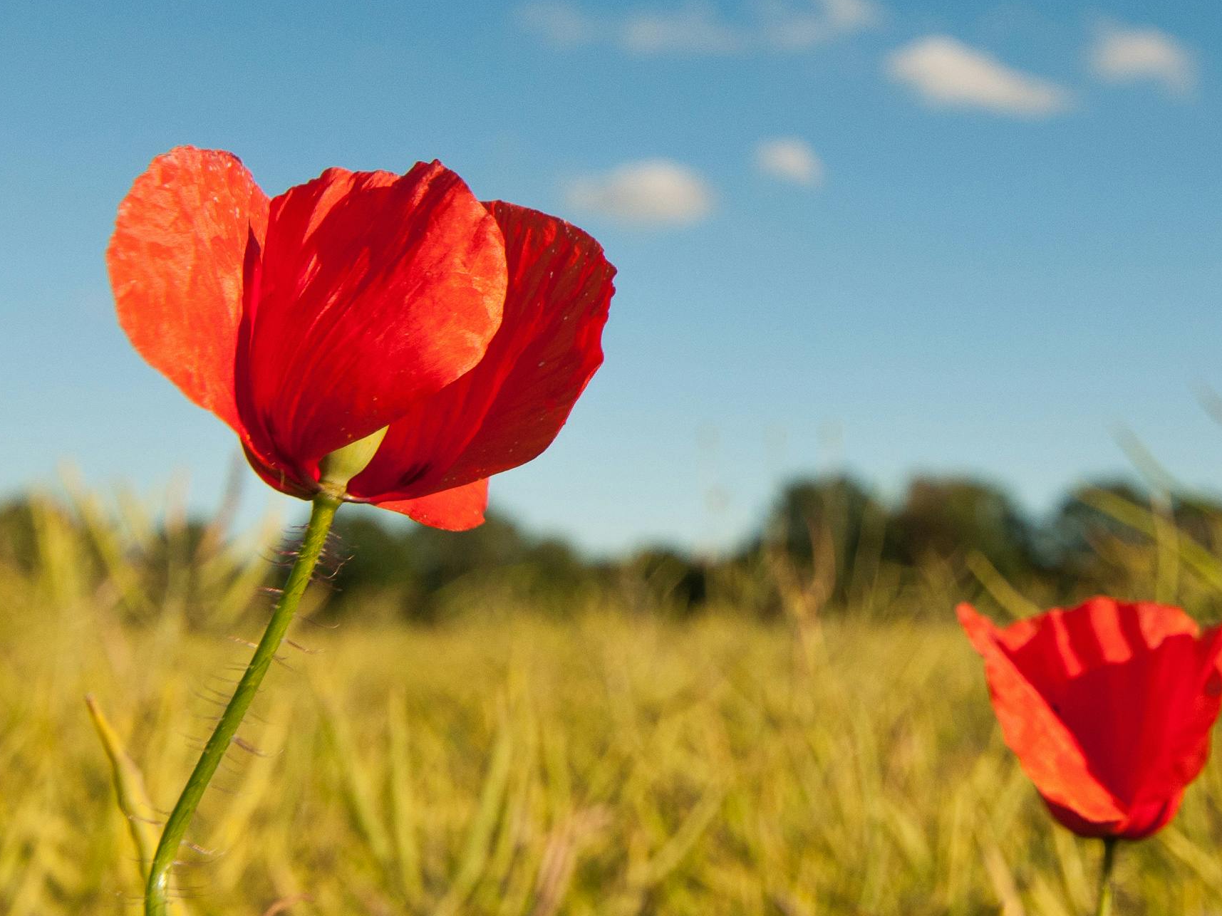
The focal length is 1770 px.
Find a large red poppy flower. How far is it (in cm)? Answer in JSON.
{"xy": [363, 320], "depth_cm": 23.3}
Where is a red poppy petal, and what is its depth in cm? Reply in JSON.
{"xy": [365, 305], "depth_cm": 23.3}
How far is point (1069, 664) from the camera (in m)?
0.332
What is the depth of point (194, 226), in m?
0.238
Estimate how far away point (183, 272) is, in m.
0.237
